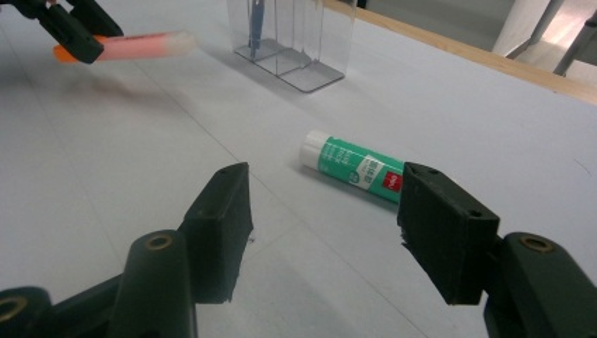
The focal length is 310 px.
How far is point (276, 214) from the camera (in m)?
0.187
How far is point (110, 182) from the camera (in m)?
0.202
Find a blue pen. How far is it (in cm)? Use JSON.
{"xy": [255, 28], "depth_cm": 29.6}
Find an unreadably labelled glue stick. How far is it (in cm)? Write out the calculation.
Pixel: (368, 169)
Endpoints: (347, 182), (361, 147)
Apparent span = √((361 − 347)² + (182 − 147)²) = 38 px
Actual span ≈ 2.4 cm
Depth = focal length × actual span / apparent span = 310 × 2.4 / 38 = 19.6 cm
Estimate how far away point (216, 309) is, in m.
0.146
